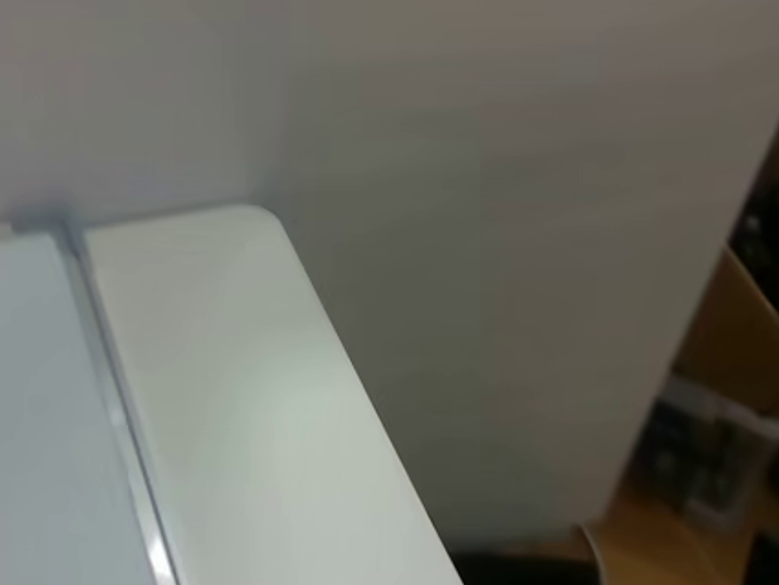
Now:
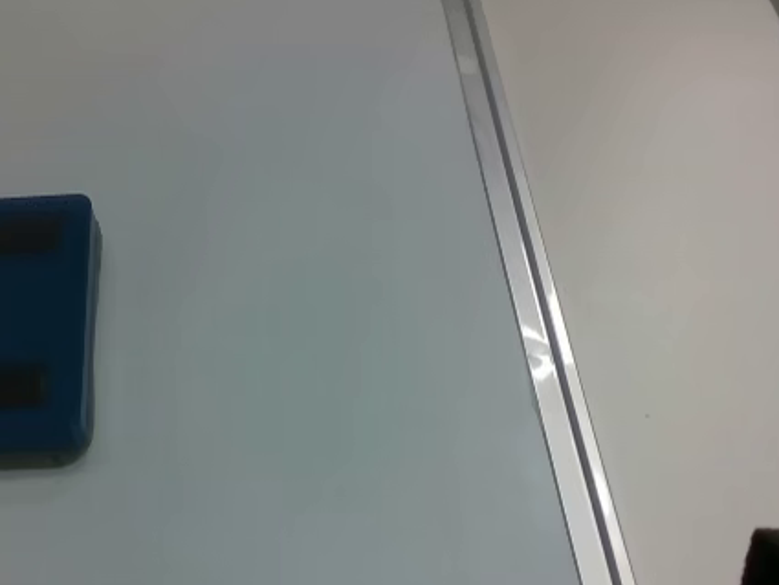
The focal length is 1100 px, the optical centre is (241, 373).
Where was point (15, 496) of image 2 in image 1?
out of view
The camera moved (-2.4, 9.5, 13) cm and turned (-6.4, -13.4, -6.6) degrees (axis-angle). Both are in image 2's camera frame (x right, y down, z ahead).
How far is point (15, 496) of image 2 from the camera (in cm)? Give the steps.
In image 1: out of view, so can't triangulate
Depth by eye ≈ 38.6 cm
